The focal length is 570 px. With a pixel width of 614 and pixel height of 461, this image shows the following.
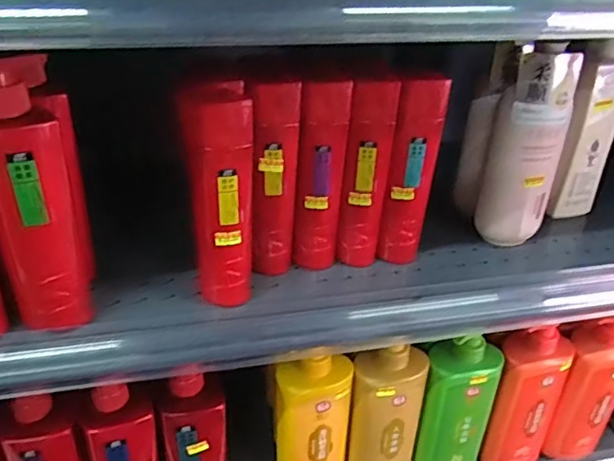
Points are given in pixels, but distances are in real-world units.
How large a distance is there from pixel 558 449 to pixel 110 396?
1.890 feet

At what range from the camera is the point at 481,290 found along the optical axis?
1.965 feet

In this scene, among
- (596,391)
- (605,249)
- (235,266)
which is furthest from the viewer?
(596,391)

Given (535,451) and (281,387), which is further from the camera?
(535,451)

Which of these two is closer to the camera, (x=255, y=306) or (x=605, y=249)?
(x=255, y=306)

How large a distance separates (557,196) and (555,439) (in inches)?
12.91

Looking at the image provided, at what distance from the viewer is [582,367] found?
2.249 ft

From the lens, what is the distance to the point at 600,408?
71.0cm

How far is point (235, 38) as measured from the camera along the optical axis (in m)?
0.457

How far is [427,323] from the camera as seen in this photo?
0.594m

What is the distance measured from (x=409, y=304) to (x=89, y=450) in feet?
1.206

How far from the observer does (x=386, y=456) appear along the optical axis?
2.270 feet

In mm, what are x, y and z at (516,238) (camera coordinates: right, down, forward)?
(228, 8, 612)

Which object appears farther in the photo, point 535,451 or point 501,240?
point 535,451

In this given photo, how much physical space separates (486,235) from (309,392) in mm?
264

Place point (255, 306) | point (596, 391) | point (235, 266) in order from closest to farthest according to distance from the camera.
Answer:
point (235, 266)
point (255, 306)
point (596, 391)

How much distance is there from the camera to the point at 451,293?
1.934 feet

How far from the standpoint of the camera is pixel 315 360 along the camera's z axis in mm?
631

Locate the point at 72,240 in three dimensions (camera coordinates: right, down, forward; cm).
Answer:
(-19.2, 0.8, 46.6)

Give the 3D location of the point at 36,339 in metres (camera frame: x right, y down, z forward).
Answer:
(-0.235, 0.095, 0.498)

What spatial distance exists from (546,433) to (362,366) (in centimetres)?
27.9

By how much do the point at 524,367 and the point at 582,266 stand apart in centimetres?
14.1

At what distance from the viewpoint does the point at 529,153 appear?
0.564 meters
